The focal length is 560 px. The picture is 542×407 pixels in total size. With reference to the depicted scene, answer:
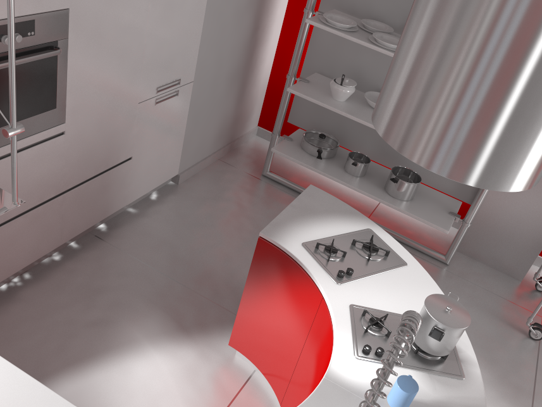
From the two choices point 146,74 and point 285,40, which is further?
point 285,40

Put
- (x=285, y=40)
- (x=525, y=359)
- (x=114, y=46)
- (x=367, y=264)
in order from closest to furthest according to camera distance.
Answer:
(x=367, y=264) → (x=114, y=46) → (x=525, y=359) → (x=285, y=40)

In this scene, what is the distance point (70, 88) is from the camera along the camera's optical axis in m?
2.88

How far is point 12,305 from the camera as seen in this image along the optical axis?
307cm

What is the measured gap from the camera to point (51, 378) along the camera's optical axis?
108 inches

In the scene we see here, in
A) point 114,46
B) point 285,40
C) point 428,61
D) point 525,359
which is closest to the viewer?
point 428,61

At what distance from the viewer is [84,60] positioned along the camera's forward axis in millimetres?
2880

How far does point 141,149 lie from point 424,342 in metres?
2.32

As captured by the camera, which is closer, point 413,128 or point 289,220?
point 413,128

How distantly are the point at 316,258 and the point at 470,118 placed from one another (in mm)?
1088

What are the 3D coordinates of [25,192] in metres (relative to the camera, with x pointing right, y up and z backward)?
(-1.26, 0.05, -2.92)

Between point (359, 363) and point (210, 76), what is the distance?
2.67 m

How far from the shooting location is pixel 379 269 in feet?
8.54

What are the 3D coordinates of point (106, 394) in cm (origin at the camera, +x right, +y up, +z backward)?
(-80, -93, -275)

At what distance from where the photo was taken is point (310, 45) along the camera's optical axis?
4510 mm

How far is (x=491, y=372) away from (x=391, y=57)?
92.5 inches

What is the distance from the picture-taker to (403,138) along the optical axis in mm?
1846

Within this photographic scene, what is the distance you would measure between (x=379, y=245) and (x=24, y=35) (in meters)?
1.89

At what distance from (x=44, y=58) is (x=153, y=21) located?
2.65ft

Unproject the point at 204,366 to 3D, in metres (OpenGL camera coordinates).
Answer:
(-0.36, -0.88, -3.02)

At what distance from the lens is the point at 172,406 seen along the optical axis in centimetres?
278

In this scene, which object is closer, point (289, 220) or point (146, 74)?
point (289, 220)

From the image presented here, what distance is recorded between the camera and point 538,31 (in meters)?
1.52
